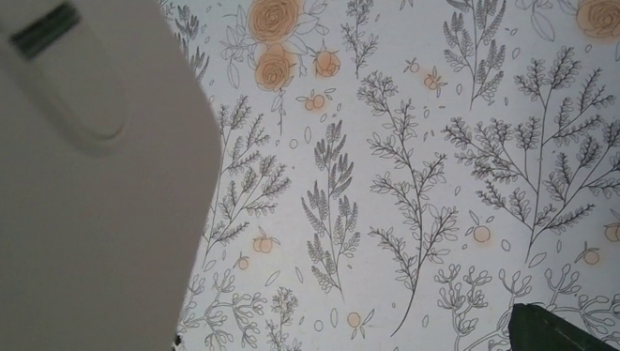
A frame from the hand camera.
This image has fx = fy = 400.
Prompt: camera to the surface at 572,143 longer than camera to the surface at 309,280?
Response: no

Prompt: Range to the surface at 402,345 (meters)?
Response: 0.224 meters

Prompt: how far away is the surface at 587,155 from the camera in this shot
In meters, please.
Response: 0.206 meters

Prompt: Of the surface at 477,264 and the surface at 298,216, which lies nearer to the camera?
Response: the surface at 477,264

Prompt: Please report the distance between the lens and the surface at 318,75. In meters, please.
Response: 0.270 meters

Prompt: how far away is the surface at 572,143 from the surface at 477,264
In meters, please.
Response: 0.083 meters

